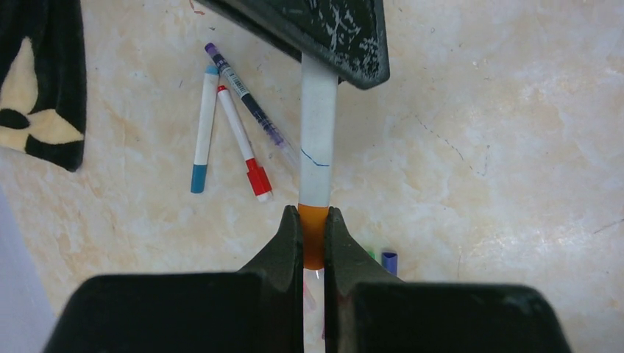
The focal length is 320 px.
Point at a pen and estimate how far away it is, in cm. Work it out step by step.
Location: (260, 185)
Opposite edges: (221, 86), (266, 200)
Size in pixels = √((266 - 221)² + (200 - 86)²) = 123 px
True size ≈ 11.2 cm
Distance from the camera = focal length × true size / size in pixels = 320 × 11.2 / 123 = 29.1 cm
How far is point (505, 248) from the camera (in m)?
0.242
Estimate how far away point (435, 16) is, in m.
0.228
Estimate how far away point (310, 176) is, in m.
0.121
